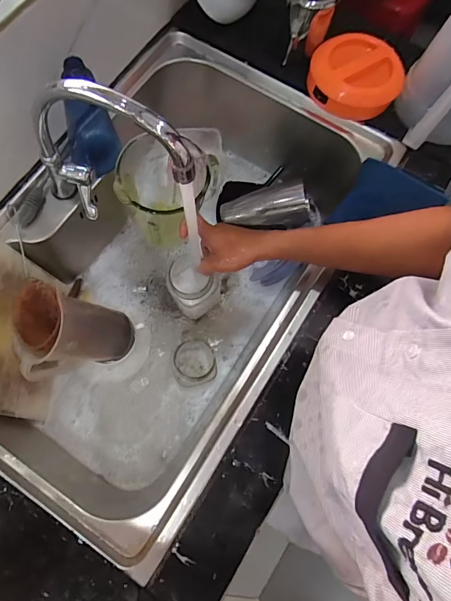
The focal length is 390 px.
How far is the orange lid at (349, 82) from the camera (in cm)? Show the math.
Opposite edges: (306, 77), (405, 77)
True size: about 16.8 cm
Apparent size = 405 - 306 = 99 px
Depth = focal length * true size / apparent size = 390 * 16.8 / 99 = 66.2 cm
